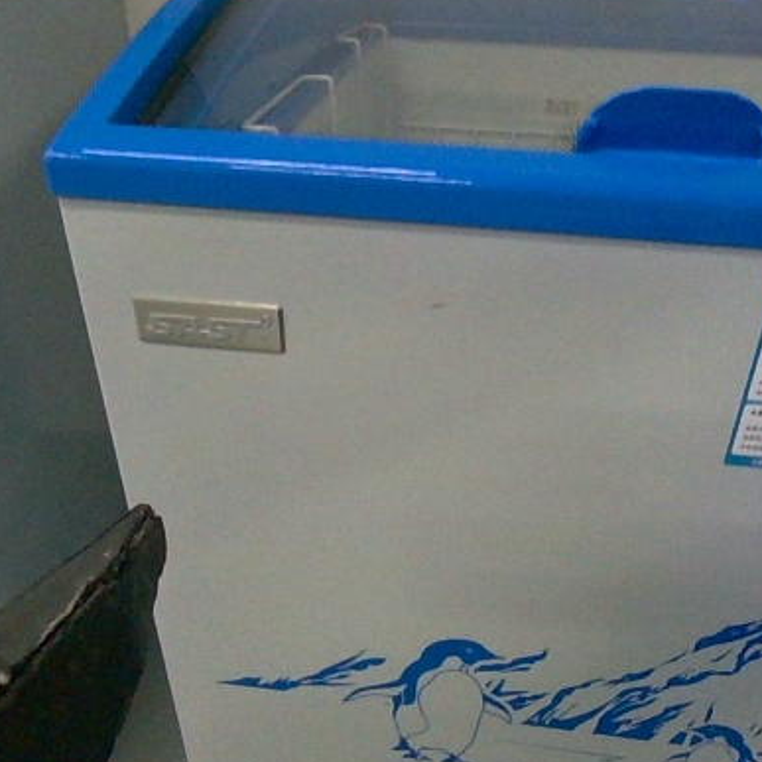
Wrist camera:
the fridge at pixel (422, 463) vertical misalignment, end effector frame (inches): down 6
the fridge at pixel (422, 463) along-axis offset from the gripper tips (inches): 9
